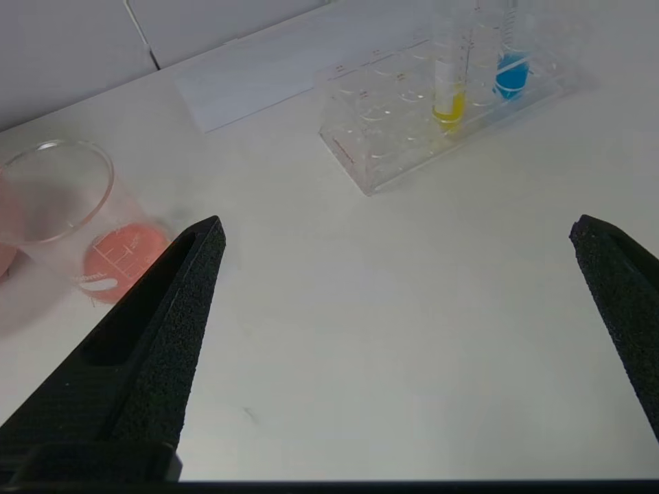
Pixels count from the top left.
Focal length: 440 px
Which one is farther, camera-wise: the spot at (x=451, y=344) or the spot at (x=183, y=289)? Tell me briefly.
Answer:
The spot at (x=451, y=344), I'd say.
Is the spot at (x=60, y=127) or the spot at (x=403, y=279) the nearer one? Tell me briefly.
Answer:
The spot at (x=403, y=279), by the look of it.
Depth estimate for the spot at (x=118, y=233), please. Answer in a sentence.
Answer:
The camera is 30.4 centimetres from the spot at (x=118, y=233).
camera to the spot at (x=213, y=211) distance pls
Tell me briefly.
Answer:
Looks like 39.6 centimetres.
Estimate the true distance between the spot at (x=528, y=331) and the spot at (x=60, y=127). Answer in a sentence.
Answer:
It's about 47.3 centimetres.
